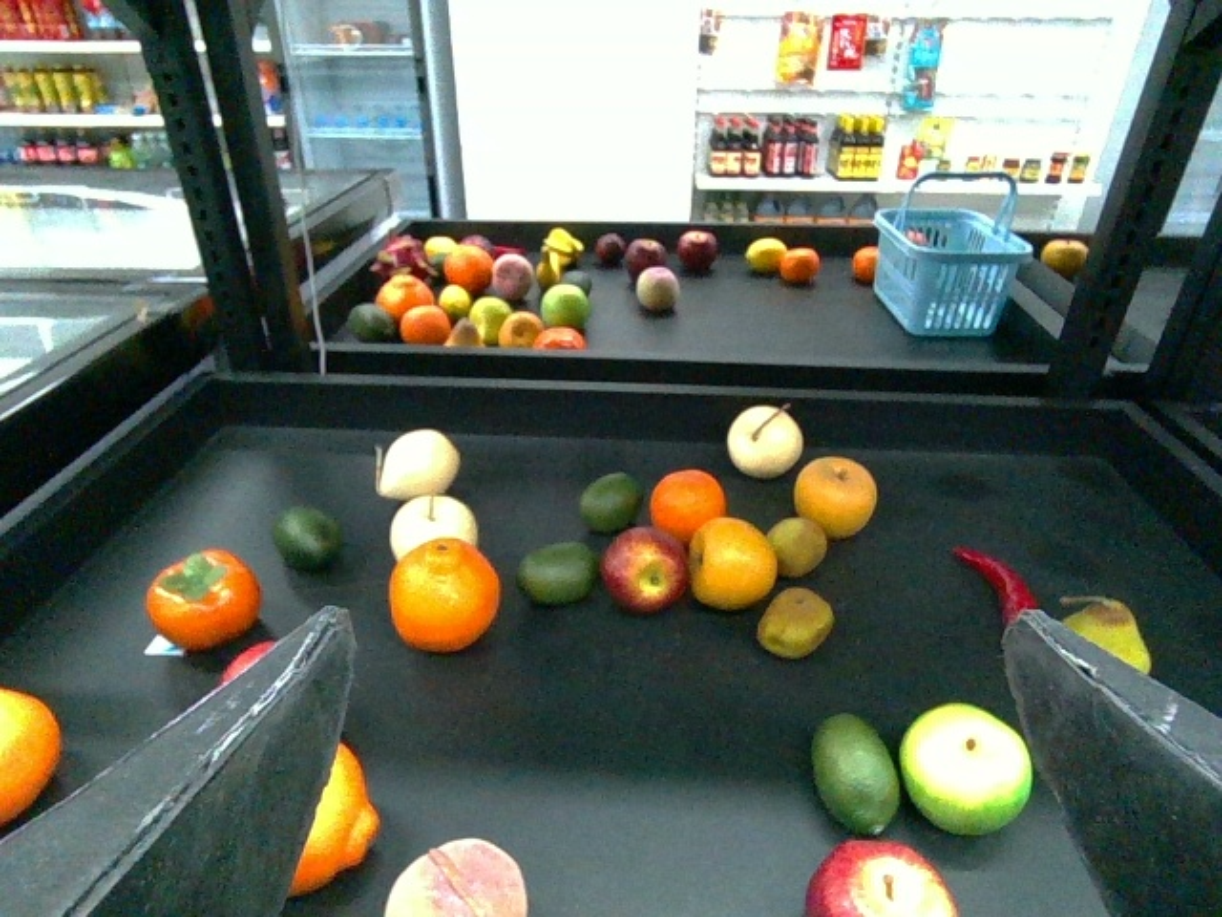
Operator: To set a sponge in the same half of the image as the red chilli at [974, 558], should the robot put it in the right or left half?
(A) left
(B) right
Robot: B
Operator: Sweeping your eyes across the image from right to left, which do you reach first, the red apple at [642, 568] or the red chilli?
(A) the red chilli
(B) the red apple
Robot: A
